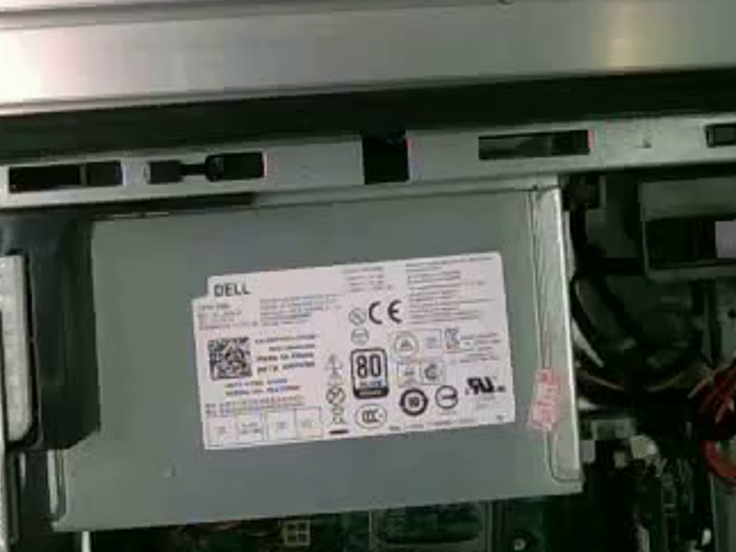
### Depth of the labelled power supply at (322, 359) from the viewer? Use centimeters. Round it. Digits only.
22

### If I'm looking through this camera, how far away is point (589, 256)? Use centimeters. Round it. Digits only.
38

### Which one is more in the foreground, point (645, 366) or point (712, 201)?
point (712, 201)

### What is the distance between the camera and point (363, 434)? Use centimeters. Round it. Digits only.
22

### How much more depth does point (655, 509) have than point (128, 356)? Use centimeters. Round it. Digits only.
12

